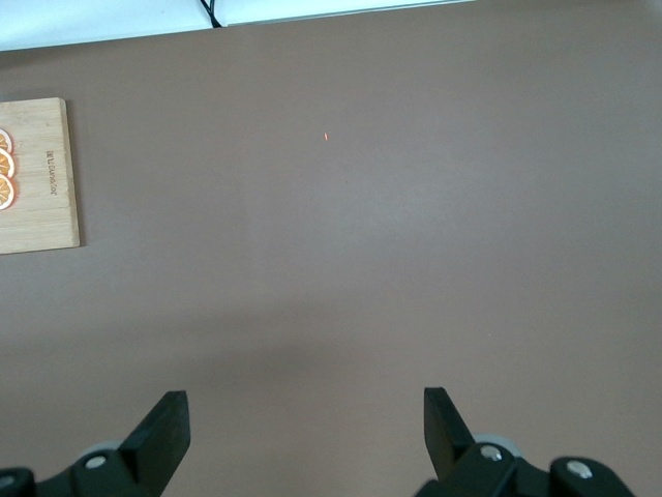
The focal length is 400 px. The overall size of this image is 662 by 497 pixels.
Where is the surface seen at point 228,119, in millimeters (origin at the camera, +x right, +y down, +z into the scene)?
(-169, -209, 639)

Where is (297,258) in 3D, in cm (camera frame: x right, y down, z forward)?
(-5.8, 1.3, 64.2)

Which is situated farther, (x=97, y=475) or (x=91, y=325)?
(x=91, y=325)

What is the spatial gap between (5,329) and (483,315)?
30.61 inches

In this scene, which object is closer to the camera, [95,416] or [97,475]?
[97,475]

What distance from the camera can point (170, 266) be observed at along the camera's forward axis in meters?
0.65

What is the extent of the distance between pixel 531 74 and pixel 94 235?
0.75 meters

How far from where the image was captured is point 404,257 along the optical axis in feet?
2.10

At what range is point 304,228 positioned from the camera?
25.24 inches

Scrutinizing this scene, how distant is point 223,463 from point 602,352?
2.097ft

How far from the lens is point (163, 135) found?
2.104 feet

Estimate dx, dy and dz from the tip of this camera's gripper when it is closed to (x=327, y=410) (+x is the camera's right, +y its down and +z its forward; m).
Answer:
(0.001, 0.200, 0.482)

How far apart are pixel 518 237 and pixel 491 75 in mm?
262

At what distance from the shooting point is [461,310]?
2.100 feet

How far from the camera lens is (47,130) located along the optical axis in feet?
2.07

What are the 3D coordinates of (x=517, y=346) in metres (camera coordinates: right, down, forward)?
(0.296, 0.155, 0.640)

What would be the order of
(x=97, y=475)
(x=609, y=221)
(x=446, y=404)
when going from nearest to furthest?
(x=97, y=475), (x=446, y=404), (x=609, y=221)

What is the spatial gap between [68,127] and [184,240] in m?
0.26

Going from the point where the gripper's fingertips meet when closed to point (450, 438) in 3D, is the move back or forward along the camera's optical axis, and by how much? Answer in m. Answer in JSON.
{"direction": "back", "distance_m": 0.049}

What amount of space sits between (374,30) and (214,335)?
21.75 inches

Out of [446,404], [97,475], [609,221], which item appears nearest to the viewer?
[97,475]

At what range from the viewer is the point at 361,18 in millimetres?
633

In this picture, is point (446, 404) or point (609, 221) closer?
point (446, 404)

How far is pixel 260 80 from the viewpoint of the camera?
63.8 centimetres

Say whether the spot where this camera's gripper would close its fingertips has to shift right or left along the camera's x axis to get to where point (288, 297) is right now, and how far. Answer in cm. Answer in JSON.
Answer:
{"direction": "left", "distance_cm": 6.2}

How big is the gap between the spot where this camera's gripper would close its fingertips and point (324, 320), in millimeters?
483

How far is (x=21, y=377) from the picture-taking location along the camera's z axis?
65.1cm
